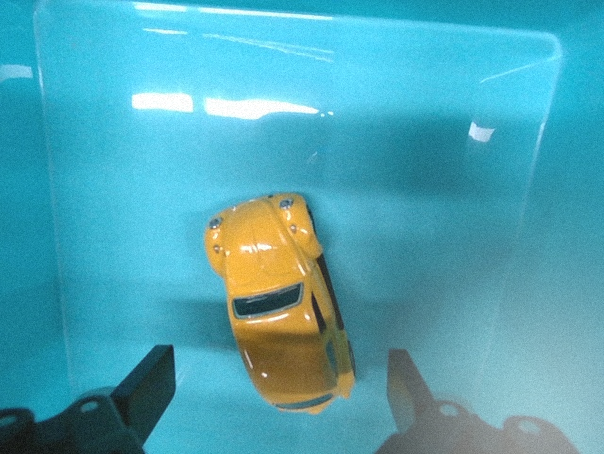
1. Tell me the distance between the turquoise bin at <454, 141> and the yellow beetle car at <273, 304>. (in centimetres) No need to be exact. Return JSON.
{"value_cm": 10}
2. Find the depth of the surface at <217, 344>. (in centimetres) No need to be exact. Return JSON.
{"value_cm": 19}
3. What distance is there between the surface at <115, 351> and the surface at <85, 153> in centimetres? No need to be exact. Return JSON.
{"value_cm": 10}
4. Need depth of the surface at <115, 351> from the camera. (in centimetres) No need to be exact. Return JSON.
{"value_cm": 20}
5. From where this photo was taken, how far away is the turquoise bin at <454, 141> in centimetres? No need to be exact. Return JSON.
{"value_cm": 16}
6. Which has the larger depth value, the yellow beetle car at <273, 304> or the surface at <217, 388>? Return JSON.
{"value": "surface at <217, 388>"}
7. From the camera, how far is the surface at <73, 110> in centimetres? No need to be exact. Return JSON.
{"value_cm": 16}
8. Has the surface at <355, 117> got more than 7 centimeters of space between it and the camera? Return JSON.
{"value": true}
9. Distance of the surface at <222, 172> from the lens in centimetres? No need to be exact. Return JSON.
{"value_cm": 17}
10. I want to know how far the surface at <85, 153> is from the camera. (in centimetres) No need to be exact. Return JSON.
{"value_cm": 17}
